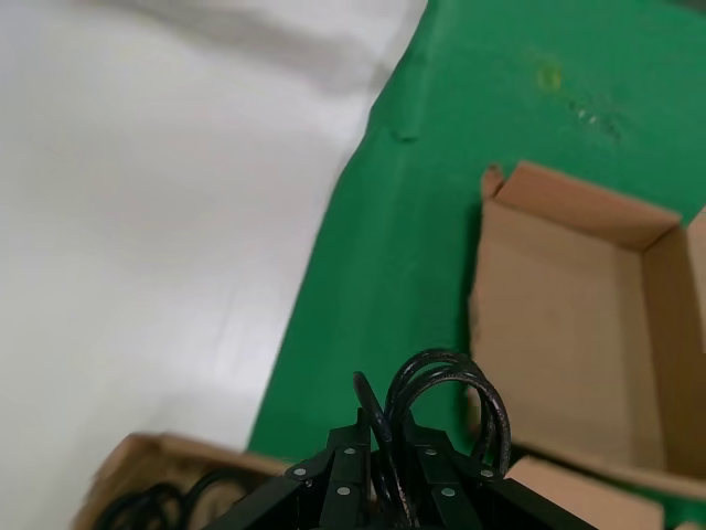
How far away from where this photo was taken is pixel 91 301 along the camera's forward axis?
0.333m

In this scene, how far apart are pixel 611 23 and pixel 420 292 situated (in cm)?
58.5

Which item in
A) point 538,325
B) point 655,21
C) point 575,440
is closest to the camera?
point 575,440

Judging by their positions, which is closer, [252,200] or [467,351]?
[467,351]

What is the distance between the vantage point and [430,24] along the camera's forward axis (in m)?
0.516

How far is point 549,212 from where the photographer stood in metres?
0.441

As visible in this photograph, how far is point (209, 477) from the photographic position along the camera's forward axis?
11.21 inches

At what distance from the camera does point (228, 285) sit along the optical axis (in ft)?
1.185

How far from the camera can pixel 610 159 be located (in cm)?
51.9

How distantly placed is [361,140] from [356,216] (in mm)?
106

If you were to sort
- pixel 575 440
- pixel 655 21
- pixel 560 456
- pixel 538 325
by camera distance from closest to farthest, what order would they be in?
pixel 560 456, pixel 575 440, pixel 538 325, pixel 655 21

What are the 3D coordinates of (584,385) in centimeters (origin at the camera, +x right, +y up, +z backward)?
(20.1, -10.4, -37.7)

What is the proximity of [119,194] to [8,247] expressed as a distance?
92 mm

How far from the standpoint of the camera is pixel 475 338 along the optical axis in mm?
333

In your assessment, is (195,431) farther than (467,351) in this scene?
No

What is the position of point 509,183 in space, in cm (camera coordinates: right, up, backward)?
(15.1, 8.2, -42.3)

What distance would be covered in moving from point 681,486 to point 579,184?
10.13 inches

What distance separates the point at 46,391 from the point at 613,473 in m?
0.400

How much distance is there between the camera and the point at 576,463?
29.2cm

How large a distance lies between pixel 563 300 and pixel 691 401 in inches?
4.98

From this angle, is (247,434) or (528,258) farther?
(528,258)

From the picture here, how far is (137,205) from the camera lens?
1.234 feet

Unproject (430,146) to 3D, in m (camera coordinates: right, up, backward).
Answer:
(0.081, 0.131, -0.466)
